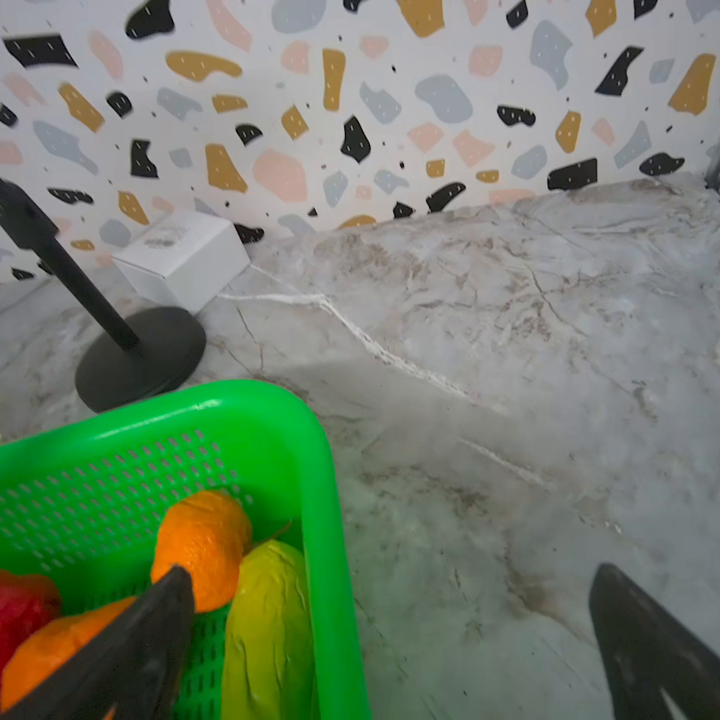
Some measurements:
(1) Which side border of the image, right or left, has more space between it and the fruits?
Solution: right
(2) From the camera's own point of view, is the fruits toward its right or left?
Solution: left
